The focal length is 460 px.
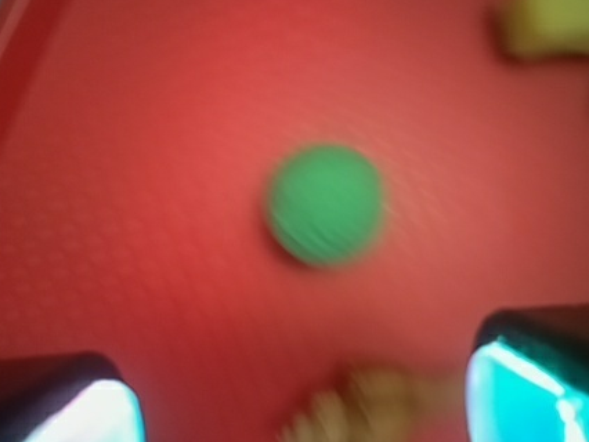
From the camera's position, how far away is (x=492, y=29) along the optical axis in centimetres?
17.6

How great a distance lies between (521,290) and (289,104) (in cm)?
11.6

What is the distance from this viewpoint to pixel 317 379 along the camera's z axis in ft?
0.56

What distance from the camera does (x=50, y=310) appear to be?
0.17 metres

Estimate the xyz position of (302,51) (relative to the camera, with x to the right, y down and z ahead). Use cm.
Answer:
(0.3, -6.6, 17.6)

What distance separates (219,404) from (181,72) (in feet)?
0.42

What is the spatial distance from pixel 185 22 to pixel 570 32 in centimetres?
14.5

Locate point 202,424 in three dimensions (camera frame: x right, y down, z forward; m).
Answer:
(-0.035, 0.077, 0.170)

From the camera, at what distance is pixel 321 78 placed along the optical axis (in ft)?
0.57

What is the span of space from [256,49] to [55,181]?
9.2 cm

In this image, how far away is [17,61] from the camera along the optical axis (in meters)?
0.17

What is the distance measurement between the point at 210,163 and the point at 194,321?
0.196ft

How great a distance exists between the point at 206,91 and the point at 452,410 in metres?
0.15

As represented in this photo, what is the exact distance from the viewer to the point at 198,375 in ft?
0.56

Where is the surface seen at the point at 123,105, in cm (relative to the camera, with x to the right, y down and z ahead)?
(-6.6, -4.4, 17.5)

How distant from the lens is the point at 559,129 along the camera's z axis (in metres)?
0.17

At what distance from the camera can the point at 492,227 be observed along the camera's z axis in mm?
173

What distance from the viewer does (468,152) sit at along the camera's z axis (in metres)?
0.17
